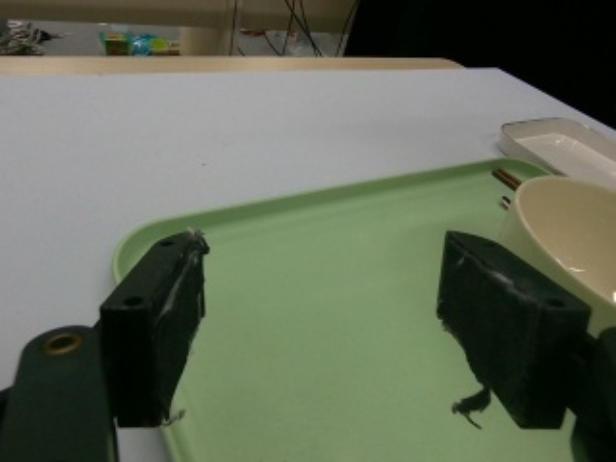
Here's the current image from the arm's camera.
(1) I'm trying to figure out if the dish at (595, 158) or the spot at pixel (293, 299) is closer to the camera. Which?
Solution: the spot at pixel (293, 299)
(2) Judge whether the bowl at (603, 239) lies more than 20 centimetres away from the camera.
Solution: yes
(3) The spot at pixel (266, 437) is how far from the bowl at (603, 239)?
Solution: 24.0 centimetres
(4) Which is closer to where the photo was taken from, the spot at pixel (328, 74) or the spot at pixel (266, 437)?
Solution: the spot at pixel (266, 437)
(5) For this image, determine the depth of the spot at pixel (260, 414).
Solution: 17.5 centimetres
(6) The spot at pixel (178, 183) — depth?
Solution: 28.1 centimetres
